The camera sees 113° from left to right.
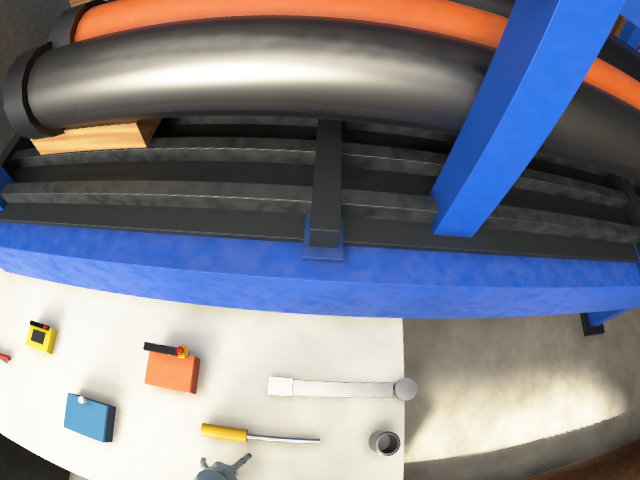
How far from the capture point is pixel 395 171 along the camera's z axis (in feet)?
3.035

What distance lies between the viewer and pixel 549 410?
5.215 feet

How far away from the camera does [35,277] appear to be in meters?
0.965

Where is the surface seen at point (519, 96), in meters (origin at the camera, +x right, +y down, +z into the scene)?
(0.334, -0.241, 0.434)

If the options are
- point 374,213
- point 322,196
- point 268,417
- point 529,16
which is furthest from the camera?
point 268,417

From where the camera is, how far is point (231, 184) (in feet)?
2.634

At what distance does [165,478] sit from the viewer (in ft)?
2.450

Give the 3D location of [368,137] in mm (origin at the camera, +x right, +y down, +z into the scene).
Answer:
(156, -330, 999)

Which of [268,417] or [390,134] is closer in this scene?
[268,417]

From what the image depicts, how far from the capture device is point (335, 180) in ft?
2.602

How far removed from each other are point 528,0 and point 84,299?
156.1 centimetres

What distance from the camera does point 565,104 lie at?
424 millimetres

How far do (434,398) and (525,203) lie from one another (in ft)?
4.250

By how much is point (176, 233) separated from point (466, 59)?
824mm

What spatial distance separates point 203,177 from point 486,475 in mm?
2150

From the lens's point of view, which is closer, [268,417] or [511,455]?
[268,417]

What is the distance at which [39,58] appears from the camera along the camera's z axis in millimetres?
562

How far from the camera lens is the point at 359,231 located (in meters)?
0.816

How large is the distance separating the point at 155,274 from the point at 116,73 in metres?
0.528

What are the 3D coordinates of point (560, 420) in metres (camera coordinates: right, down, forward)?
(1.655, 1.242, 1.545)

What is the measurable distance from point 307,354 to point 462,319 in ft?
4.410

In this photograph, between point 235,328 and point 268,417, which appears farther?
point 235,328

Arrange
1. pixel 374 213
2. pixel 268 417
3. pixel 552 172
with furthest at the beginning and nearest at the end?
pixel 552 172 > pixel 268 417 > pixel 374 213
